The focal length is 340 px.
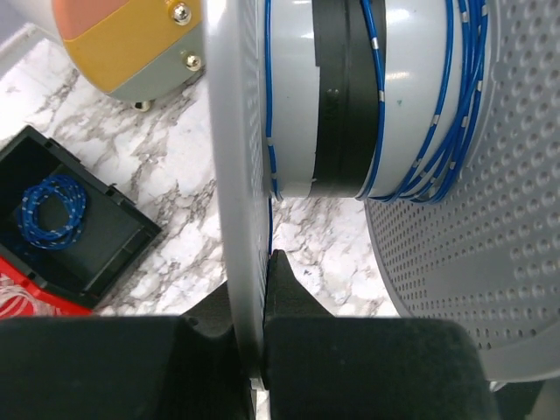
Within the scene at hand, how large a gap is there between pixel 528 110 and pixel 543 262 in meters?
0.034

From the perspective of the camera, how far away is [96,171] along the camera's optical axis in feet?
1.481

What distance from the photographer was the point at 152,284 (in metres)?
0.429

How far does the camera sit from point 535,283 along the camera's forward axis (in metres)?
0.075

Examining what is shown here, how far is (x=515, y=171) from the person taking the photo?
8.0 centimetres

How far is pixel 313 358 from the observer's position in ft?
0.101

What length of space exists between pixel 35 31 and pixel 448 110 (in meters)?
0.610

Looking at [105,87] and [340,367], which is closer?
[340,367]

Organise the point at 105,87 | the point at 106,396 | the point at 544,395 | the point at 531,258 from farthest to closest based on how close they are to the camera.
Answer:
the point at 544,395 → the point at 105,87 → the point at 531,258 → the point at 106,396

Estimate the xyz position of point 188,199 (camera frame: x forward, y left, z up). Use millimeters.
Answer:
(455, 125, 19)

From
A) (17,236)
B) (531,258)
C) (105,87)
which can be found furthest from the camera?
(17,236)

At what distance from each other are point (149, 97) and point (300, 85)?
409mm

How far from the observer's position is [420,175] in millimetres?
99

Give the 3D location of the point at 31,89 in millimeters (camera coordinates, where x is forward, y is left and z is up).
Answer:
(466, 347, 171)

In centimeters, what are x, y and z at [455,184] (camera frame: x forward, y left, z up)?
(10.2, -5.1, 0.9)

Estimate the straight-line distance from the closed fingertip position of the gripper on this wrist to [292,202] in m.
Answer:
0.321

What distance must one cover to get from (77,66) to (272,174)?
323 mm

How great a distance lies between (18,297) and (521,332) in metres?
0.496

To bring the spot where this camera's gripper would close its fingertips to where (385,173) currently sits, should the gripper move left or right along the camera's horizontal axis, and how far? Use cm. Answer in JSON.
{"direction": "right", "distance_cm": 3.6}

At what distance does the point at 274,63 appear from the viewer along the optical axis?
0.084 metres

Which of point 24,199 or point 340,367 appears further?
point 24,199

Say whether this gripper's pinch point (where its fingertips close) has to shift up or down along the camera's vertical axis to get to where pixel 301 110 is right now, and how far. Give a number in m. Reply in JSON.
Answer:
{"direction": "up", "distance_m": 0.045}

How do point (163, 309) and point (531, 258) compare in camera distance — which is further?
point (163, 309)

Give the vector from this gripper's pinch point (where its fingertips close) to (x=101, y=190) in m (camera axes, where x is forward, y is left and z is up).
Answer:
(0.220, 0.191, 0.045)

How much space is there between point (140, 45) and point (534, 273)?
0.396 metres

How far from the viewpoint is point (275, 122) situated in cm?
8.9

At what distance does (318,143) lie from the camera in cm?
9.1
